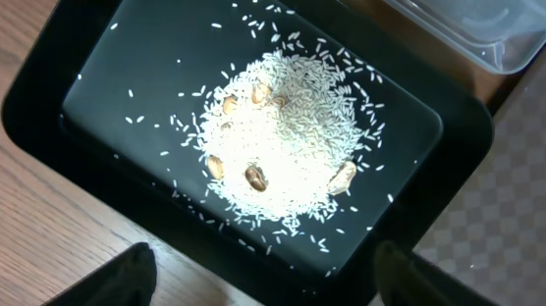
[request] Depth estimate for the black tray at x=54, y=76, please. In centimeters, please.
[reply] It's roughly 21.2 centimeters from the lens.
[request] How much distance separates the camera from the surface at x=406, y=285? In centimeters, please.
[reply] Estimated at 7.1 centimeters.
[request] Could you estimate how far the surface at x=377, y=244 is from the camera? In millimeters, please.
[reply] Depth: 241 millimeters.
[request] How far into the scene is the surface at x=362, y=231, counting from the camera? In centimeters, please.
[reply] Roughly 24.7 centimeters from the viewpoint.
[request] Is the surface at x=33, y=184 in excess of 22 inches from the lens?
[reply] No
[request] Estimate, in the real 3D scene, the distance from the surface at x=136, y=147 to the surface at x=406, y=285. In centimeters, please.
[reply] 21.3 centimeters
